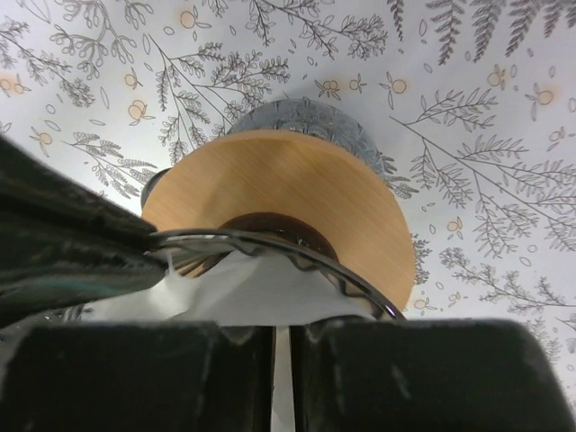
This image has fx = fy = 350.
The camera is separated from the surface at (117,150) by 25.0 cm.
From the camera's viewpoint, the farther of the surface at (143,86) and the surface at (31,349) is the surface at (143,86).
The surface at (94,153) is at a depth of 25.3 cm.
